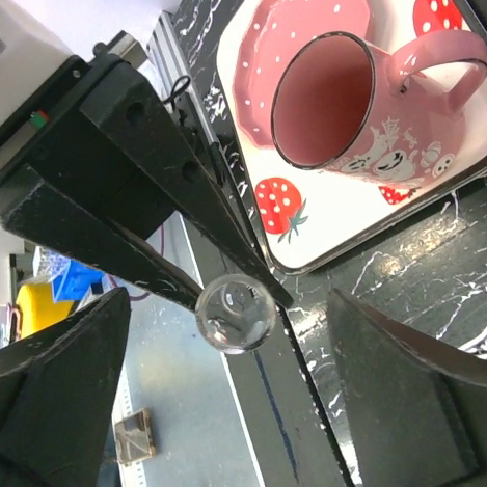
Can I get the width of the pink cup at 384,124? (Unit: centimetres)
12.7
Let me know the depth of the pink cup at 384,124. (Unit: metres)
0.238
